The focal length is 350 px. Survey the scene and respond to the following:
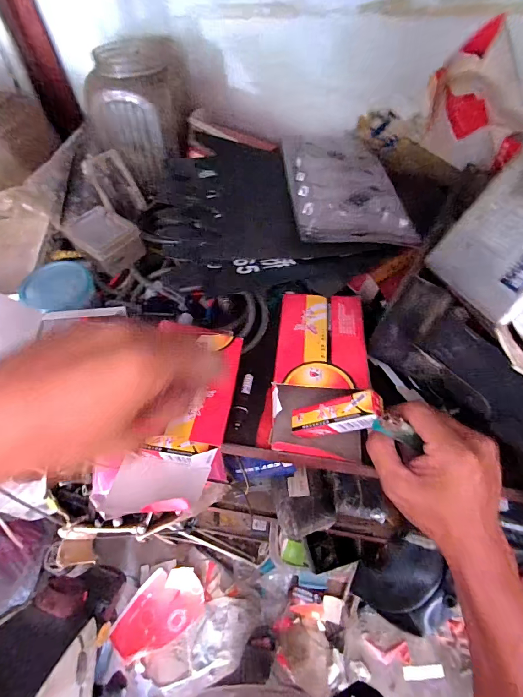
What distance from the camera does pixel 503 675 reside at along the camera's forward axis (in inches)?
10.19

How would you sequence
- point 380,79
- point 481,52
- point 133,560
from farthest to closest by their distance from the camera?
point 133,560, point 380,79, point 481,52

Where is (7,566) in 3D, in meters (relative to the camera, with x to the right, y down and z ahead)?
(-0.904, 0.774, 1.235)

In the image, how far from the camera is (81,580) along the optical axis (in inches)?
37.03

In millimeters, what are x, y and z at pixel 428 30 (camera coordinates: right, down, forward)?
(217, -412, 451)

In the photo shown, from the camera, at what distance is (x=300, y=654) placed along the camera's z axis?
117.8 centimetres

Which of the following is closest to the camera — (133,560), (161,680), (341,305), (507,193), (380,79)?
(507,193)

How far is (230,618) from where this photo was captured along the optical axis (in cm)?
124.9

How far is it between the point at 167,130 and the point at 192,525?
0.90 metres

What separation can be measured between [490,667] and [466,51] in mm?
664

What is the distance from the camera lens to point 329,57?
0.49 metres

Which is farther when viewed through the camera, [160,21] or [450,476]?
[160,21]

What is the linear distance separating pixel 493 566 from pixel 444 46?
600 millimetres

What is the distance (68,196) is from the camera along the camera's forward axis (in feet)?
1.68

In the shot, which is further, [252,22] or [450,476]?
[252,22]

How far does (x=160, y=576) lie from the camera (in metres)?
1.29

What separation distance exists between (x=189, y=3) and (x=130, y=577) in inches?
64.96

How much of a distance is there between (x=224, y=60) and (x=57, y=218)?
336 mm

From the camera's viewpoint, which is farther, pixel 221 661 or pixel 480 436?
pixel 221 661

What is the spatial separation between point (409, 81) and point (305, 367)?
46.6 cm

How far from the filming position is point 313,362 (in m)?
0.35

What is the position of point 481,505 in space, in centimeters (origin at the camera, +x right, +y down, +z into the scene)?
(17.0, 12.1, 26.8)

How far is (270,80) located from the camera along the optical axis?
20.46 inches
